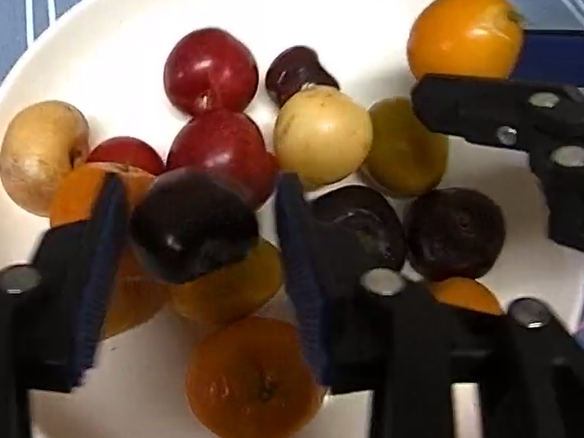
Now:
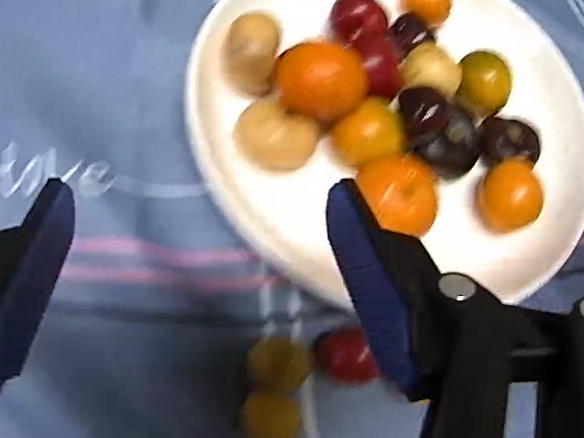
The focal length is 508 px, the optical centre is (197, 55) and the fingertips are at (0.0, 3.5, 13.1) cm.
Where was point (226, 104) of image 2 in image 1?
[13, 234]
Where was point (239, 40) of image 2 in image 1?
[10, 157]
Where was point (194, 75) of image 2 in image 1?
out of view
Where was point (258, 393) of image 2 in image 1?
out of view
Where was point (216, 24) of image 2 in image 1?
out of view
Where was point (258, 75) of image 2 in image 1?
[45, 199]
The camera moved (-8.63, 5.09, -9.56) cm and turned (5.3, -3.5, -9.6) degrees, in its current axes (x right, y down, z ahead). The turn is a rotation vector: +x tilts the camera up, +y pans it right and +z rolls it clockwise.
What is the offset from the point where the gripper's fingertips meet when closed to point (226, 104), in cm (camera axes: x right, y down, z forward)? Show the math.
Same point in image 1: (13, 234)
Lens distortion: noticeable, but triangulation still works here
With the camera's turn undone = (13, 234) rotated by (-5.3, 3.5, 9.6) degrees = (10, 252)
Disparity in x = 10 − 226 = -216 px
Pixels from centre = 10 − 197 = -187 px
Depth = (focal length × move right − pixels from centre × move ahead) ÷ disparity = (508 × (-8.63) − (-187) × (-9.56)) ÷ (-216) = (-4384.04 − 1787.72) ÷ (-216) = -6171.76 ÷ (-216) = 28.6 cm
Right of the camera = (x − centre x) × depth ÷ focal length = (226 − 197) × 28.6 ÷ 508 = 1.6 cm
Down from the camera = (y − centre y) × depth ÷ focal length = (104 − 55) × 28.6 ÷ 508 = 2.8 cm
Offset = (right, down, depth) − fingertips = (1.6, 2.8, 28.6) − (0.0, 3.5, 13.1) = (1.6, -0.7, 15.5) cm
Between the fingers? no
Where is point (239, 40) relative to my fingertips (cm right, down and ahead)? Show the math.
Same point in image 1: (10, 157)
Lens distortion: noticeable, but triangulation still works here
With the camera's turn undone = (10, 157) rotated by (-5.3, 3.5, 9.6) degrees = (23, 174)
Disparity in x = 23 − 239 = -216 px
Pixels from centre = 23 − 197 = -174 px
Depth = (focal length × move right − pixels from centre × move ahead) ÷ disparity = (508 × (-8.63) − (-174) × (-9.56)) ÷ (-216) = (-4384.04 − 1663.44) ÷ (-216) = -6047.48 ÷ (-216) = 28.0 cm
Right of the camera = (x − centre x) × depth ÷ focal length = (239 − 197) × 28.0 ÷ 508 = 2.3 cm
Down from the camera = (y − centre y) × depth ÷ focal length = (40 − 55) × 28.0 ÷ 508 = -0.8 cm
Offset = (right, down, depth) − fingertips = (2.3, -0.8, 28.0) − (0.0, 3.5, 13.1) = (2.3, -4.3, 14.9) cm
Between the fingers? no
